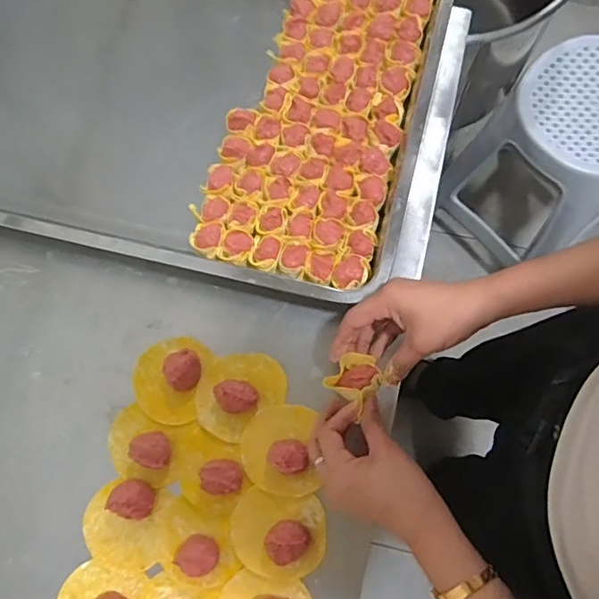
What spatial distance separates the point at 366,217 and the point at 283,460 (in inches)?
9.30

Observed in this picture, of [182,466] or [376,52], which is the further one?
[376,52]

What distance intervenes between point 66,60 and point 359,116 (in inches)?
13.70

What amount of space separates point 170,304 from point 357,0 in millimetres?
369

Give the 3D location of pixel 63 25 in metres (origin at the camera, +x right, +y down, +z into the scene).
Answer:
(-0.267, -0.309, 0.629)

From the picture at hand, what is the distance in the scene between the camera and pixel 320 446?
16.42 inches

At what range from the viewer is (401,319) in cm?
41.5

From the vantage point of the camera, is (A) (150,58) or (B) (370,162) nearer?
(B) (370,162)

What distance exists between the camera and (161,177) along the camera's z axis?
57.1 cm

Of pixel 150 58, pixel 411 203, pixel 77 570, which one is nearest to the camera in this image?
pixel 77 570

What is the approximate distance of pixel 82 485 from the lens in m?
0.490

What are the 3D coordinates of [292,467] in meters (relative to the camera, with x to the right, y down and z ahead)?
(-0.006, 0.150, 0.450)

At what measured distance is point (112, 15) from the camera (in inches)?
24.70

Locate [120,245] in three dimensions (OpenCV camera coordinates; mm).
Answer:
(-165, -48, 493)

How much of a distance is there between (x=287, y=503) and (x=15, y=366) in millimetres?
297

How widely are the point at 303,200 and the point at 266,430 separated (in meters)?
0.222

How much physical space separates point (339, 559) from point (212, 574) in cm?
11.4

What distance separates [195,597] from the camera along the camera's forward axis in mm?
448

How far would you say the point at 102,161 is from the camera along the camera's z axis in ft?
1.937

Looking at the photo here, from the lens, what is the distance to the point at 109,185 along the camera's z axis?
1.888ft

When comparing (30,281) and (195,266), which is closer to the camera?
(195,266)

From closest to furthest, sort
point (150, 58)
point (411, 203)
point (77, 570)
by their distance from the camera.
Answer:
point (77, 570) → point (411, 203) → point (150, 58)

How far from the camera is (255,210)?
0.513 m
